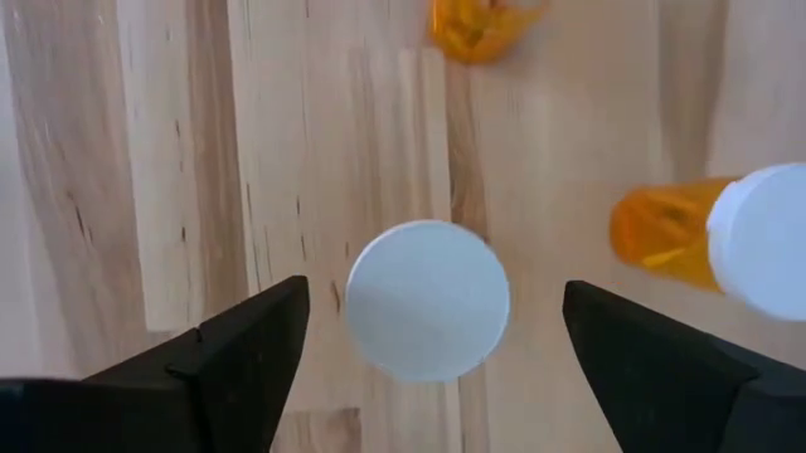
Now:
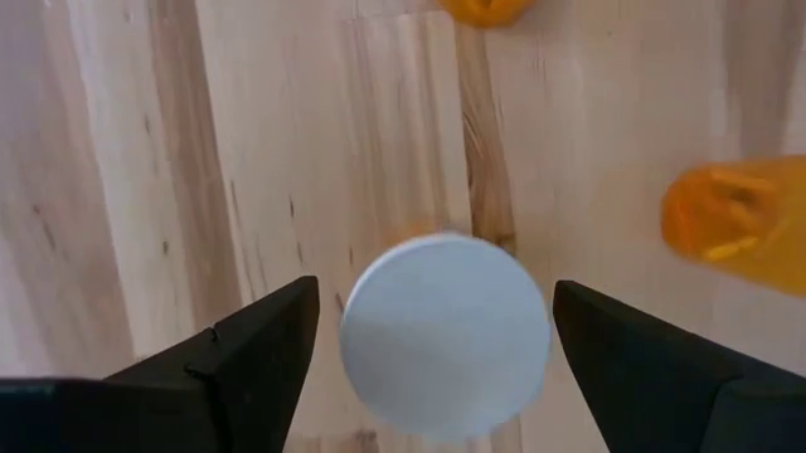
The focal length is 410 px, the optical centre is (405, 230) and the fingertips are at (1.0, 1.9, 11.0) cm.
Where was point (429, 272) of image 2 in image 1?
[419, 251]
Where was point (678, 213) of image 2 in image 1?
[623, 226]
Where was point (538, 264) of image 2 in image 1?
[507, 266]
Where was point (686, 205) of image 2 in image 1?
[630, 220]
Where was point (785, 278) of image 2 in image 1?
[703, 282]
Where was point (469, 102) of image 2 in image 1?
[453, 126]
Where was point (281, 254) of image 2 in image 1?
[286, 246]
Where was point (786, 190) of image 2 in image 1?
[706, 210]
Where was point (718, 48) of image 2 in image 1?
[655, 94]
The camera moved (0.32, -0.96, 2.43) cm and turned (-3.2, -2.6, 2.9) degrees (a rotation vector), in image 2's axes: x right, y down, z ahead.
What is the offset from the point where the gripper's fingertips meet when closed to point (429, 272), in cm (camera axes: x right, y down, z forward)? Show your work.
Same point in image 1: (419, 251)
Lens distortion: small
Corrected for the turn = (419, 251) rotated by (3.2, 2.6, -2.9) degrees = (438, 227)
Parallax in y = 227 - 272 = -45 px
Pixels from centre = 227 - 230 = -3 px
Depth = (focal length × move down - pixels from centre × move ahead) / parallax = (410 × (-0.96) - (-3) × 2.43) / (-45) = (-393.6 - (-7.29)) / (-45) = -386.31 / (-45) = 8.6 cm
Right of the camera = (x - centre x) × depth / focal length = (429 - 405) × 8.6 / 410 = 0.5 cm
Down from the camera = (y - centre y) × depth / focal length = (272 - 230) × 8.6 / 410 = 0.9 cm
From the fingertips = (right, down, depth) - fingertips = (0.5, 0.9, 8.6) - (1.0, 1.9, 11.0) = (-0.5, -1.0, -2.4) cm
Is that point where the fingertips would close? maybe
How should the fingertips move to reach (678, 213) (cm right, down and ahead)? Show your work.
Same point in image 1: (623, 226)
Lens distortion: small
Corrected for the turn = (623, 226) rotated by (3.2, 2.6, -2.9) degrees = (647, 191)
Parallax in x = 647 - 678 = -31 px
Pixels from centre = 647 - 405 = 242 px
Depth = (focal length × move right - pixels from centre × move ahead) / parallax = (410 × 0.32 - 242 × 2.43) / (-31) = (131.2 - 588.06) / (-31) = -456.86 / (-31) = 14.7 cm
Right of the camera = (x - centre x) × depth / focal length = (678 - 405) × 14.7 / 410 = 9.8 cm
Down from the camera = (y - centre y) × depth / focal length = (213 - 230) × 14.7 / 410 = -0.6 cm
From the fingertips = (right, down, depth) - fingertips = (9.8, -0.6, 14.7) - (1.0, 1.9, 11.0) = (8.8, -2.5, 3.7) cm
Is that point where the fingertips would close? no
